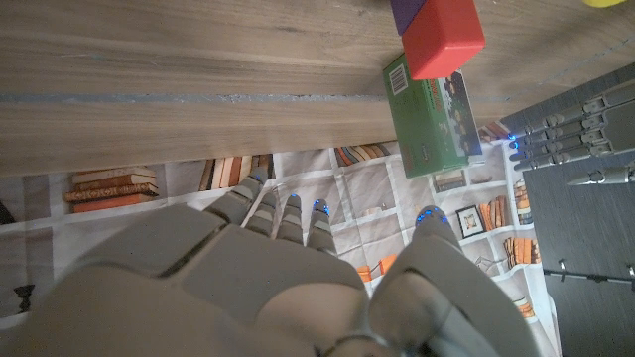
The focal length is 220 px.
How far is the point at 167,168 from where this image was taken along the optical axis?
19.10 inches

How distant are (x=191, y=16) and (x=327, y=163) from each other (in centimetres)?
48.4

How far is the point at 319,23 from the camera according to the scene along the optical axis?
22.1 cm

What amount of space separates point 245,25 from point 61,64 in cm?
17.0

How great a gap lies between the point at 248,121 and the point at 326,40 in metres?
0.196

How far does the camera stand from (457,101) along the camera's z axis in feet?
1.110

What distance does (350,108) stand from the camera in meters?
0.422

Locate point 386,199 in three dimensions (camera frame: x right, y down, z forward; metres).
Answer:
(0.195, 0.037, 0.666)

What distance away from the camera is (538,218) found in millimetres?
1568

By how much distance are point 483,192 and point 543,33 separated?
62.8 cm

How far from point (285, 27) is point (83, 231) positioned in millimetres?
519

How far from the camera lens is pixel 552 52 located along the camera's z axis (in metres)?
0.389

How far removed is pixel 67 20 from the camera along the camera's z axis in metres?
0.168

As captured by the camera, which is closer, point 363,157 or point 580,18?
point 580,18

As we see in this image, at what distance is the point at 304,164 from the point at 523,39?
0.475 m

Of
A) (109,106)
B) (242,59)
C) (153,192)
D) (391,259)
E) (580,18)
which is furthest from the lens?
(391,259)

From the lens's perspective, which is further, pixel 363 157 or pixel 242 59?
pixel 363 157

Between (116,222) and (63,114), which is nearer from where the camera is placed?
(63,114)

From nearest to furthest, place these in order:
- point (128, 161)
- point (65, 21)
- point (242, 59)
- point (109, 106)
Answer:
1. point (65, 21)
2. point (242, 59)
3. point (109, 106)
4. point (128, 161)

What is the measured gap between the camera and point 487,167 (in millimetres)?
847

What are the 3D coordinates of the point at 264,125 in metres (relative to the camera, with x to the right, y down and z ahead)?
(-0.105, -0.104, 0.410)

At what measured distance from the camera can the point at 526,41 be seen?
0.337m

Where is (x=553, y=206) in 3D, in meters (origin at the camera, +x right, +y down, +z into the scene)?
(1.544, 0.125, 1.480)
